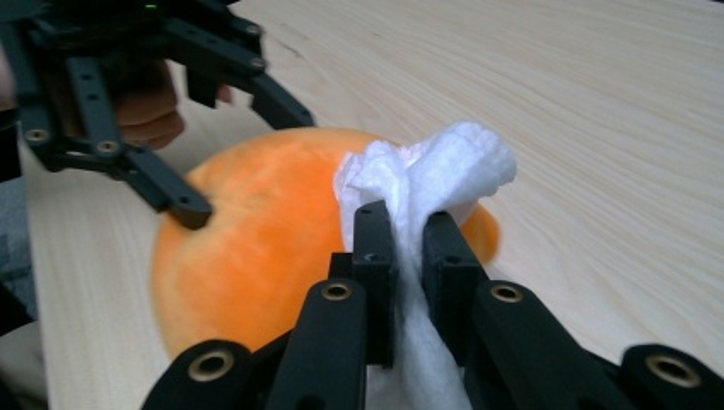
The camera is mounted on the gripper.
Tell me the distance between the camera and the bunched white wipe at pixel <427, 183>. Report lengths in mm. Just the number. 104
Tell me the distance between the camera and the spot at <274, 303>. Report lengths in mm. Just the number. 104
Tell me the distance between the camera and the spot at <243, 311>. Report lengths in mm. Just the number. 106
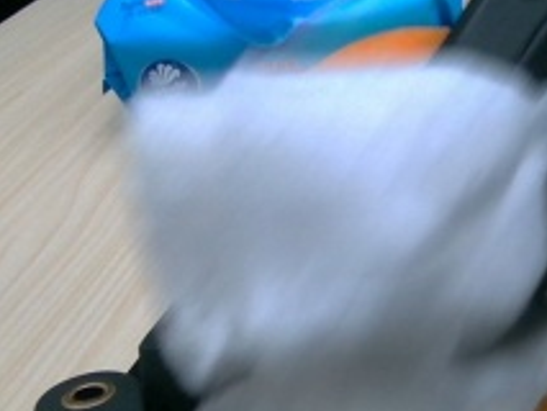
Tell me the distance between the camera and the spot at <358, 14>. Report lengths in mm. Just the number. 289
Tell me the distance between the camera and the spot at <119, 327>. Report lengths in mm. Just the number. 250
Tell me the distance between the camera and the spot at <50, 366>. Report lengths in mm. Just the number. 245
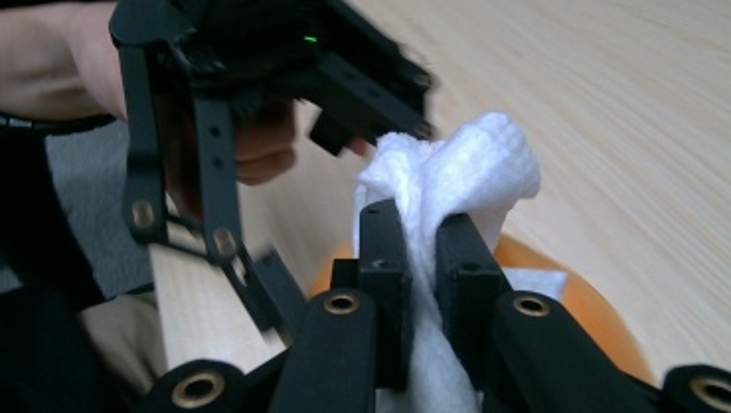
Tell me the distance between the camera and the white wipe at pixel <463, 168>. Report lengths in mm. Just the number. 92
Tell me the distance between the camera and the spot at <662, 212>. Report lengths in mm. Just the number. 271
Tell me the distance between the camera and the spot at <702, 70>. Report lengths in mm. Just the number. 359
